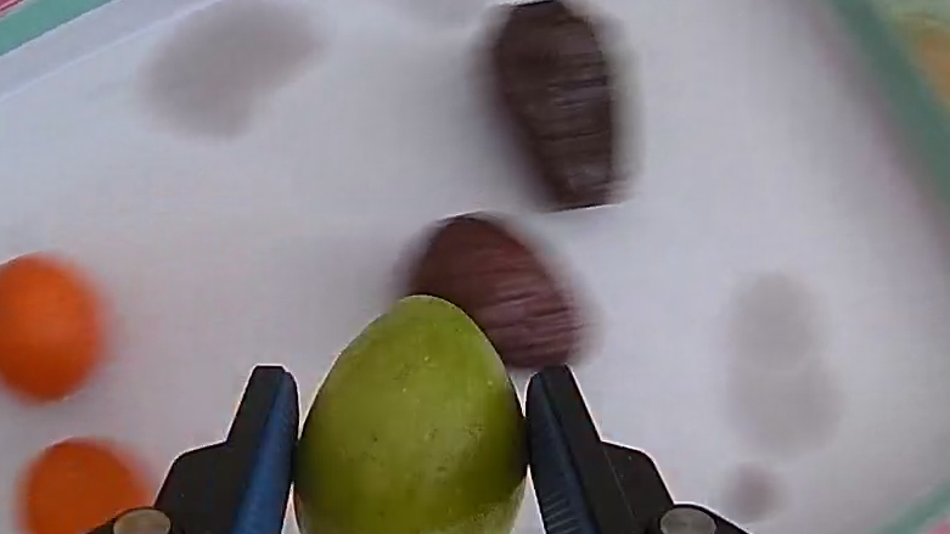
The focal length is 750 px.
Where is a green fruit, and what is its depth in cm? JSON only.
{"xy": [410, 455], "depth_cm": 10.4}
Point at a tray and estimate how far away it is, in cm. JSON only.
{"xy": [248, 110], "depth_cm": 21.9}
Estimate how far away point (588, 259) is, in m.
0.190
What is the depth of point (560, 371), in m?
0.112
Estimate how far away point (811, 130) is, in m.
0.196
